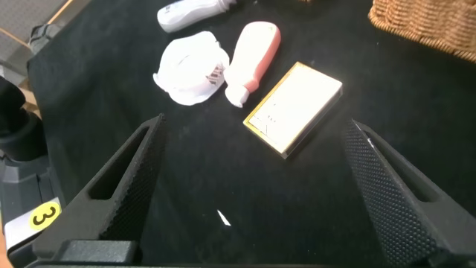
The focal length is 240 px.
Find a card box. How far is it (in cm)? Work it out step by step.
Location: (295, 108)
Edge pixels: (263, 140), (323, 74)
Apparent size = sqrt((323 - 263)^2 + (140 - 74)^2) = 89 px
Real size ≈ 9.5 cm
Distance = focal length * real size / apparent size = 240 * 9.5 / 89 = 25.6 cm
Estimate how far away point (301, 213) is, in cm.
22.8
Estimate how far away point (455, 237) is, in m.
0.07
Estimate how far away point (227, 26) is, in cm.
37.6
